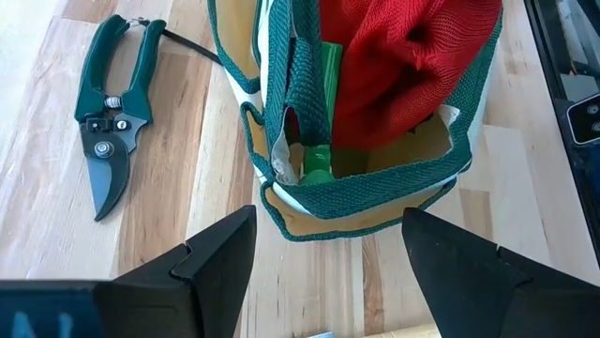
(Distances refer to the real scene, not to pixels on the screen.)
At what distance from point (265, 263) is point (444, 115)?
15.6 cm

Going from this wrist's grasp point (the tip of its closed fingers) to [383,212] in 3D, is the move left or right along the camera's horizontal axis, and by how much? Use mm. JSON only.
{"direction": "right", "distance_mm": 25}

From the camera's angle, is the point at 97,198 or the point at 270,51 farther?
the point at 97,198

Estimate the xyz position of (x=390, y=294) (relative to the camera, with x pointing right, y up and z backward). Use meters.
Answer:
(0.068, -0.094, -0.232)

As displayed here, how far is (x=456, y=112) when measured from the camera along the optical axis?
12.7 cm

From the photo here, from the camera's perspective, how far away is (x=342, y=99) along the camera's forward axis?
0.148m

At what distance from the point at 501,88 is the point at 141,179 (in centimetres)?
36.4

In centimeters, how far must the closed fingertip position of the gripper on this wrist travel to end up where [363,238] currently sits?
14.3

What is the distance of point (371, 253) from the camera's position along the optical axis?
0.787 feet

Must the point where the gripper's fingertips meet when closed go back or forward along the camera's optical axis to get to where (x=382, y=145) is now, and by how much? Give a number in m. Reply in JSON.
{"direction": "forward", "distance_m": 0.055}

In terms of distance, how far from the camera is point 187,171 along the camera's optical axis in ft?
0.762

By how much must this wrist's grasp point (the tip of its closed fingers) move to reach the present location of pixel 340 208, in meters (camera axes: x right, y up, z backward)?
(0.004, 0.006, -0.001)

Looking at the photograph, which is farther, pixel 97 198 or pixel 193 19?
pixel 193 19

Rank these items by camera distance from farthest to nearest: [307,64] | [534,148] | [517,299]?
1. [534,148]
2. [307,64]
3. [517,299]

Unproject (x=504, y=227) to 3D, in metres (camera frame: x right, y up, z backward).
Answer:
(0.182, -0.050, -0.271)

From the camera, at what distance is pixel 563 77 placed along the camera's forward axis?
350 millimetres

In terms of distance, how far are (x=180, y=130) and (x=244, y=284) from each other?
18.2 cm

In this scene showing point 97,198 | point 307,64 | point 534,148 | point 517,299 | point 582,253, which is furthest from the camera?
point 534,148

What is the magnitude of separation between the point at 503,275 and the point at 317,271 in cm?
17.7

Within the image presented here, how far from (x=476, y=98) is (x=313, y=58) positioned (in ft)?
0.276

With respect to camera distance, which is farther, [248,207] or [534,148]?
[534,148]

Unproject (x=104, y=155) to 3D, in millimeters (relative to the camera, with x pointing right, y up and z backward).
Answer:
(-141, 11, -214)

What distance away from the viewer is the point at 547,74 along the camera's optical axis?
348 mm

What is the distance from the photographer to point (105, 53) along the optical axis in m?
0.240

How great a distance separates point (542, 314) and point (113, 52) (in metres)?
0.306

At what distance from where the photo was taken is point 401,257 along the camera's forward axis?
24.3 centimetres

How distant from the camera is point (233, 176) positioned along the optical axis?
0.782 feet
